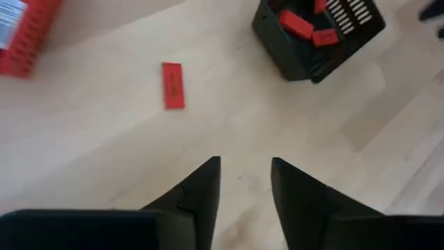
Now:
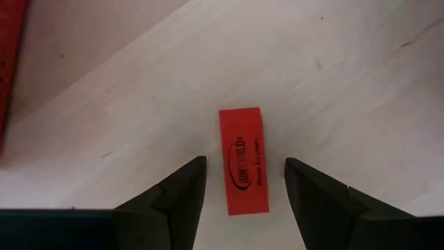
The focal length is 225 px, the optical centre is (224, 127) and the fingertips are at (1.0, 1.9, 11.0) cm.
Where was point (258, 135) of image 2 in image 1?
[180, 73]
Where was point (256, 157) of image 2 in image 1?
[179, 83]
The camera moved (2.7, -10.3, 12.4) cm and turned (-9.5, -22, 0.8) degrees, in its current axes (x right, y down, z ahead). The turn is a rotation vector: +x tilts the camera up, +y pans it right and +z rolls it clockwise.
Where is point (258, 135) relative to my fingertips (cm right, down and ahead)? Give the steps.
Same point in image 1: (180, 73)
Lens distortion: small
Corrected for the turn = (180, 73) rotated by (9.5, 22, -0.8) degrees = (267, 31)
Shift in y = 31 − 135 = -104 px
Pixels from centre = 31 − 127 = -96 px
Depth = (focal length × move down − pixels from centre × move ahead) ÷ shift = (225 × (-10.3) − (-96) × 12.4) ÷ (-104) = (-2317.5 − (-1190.4)) ÷ (-104) = -1127.1 ÷ (-104) = 10.8 cm
Right of the camera = (x − centre x) × depth ÷ focal length = (258 − 224) × 10.8 ÷ 225 = 1.6 cm
Down from the camera = (y − centre y) × depth ÷ focal length = (135 − 127) × 10.8 ÷ 225 = 0.4 cm
From the fingertips = (right, down, depth) − fingertips = (1.6, 0.4, 10.8) − (1.0, 1.9, 11.0) = (0.6, -1.5, -0.2) cm
Between the fingers? maybe
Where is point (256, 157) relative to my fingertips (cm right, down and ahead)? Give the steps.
Same point in image 1: (179, 83)
Lens distortion: small
Corrected for the turn = (179, 83) rotated by (9.5, 22, -0.8) degrees = (266, 42)
Shift in y = 42 − 157 = -115 px
Pixels from centre = 42 − 127 = -85 px
Depth = (focal length × move down − pixels from centre × move ahead) ÷ shift = (225 × (-10.3) − (-85) × 12.4) ÷ (-115) = (-2317.5 − (-1054)) ÷ (-115) = -1263.5 ÷ (-115) = 11.0 cm
Right of the camera = (x − centre x) × depth ÷ focal length = (256 − 224) × 11.0 ÷ 225 = 1.6 cm
Down from the camera = (y − centre y) × depth ÷ focal length = (157 − 127) × 11.0 ÷ 225 = 1.5 cm
From the fingertips = (right, down, depth) − fingertips = (1.6, 1.5, 11.0) − (1.0, 1.9, 11.0) = (0.6, -0.4, 0.0) cm
Between the fingers? yes
